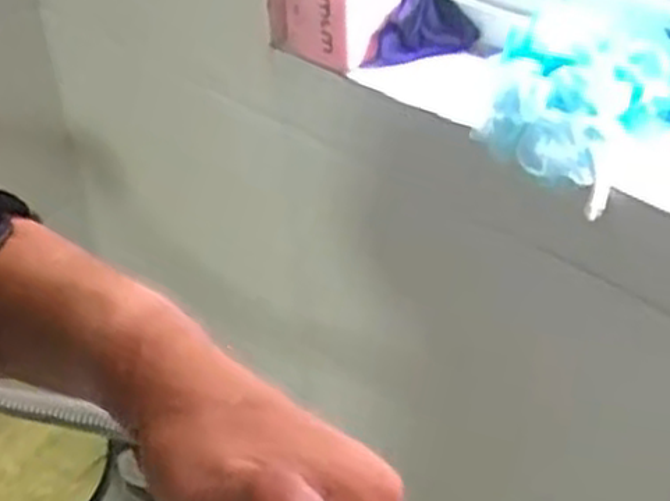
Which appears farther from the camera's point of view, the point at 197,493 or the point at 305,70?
the point at 305,70

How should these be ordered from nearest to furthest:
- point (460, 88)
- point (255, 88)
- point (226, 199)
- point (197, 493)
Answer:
point (197, 493), point (460, 88), point (255, 88), point (226, 199)

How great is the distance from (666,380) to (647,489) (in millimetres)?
125

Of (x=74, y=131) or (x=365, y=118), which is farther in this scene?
(x=74, y=131)

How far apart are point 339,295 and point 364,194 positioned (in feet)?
0.48

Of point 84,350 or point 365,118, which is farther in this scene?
point 365,118

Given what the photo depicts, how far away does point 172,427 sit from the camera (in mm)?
340

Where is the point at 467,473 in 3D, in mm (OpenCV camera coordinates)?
(131, 222, 987)

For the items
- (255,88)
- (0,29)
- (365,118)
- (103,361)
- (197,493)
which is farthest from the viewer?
(0,29)

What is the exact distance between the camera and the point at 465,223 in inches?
32.55

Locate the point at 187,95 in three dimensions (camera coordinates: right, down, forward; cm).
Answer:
(-16.6, -17.4, 107.9)

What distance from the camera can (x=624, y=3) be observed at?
0.71 meters

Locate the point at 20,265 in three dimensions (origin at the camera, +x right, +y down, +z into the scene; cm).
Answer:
(-12.2, 0.6, 37.5)

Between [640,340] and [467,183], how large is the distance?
0.18 metres

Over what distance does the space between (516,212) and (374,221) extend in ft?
0.63

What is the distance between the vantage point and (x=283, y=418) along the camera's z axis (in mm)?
354

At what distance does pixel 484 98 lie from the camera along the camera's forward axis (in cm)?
71.9

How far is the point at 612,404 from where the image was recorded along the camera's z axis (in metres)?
0.83

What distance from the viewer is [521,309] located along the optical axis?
2.769 ft

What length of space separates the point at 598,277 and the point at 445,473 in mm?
334

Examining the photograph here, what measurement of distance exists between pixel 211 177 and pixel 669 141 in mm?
551

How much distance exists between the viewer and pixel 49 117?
1.27 m

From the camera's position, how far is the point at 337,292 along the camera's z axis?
1020mm
